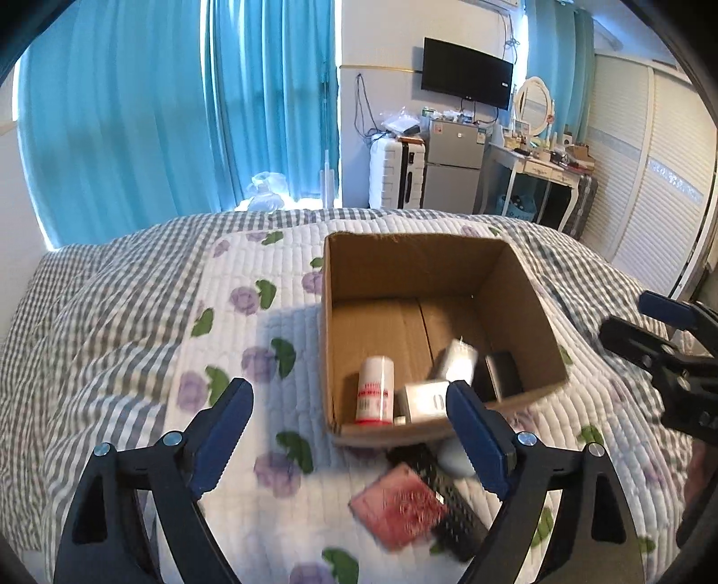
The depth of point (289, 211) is 0.511 metres.
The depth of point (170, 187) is 1.136 metres.
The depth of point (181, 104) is 1.055 metres.
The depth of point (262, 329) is 0.320 metres.
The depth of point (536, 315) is 0.244 metres.
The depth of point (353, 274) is 0.316 metres.
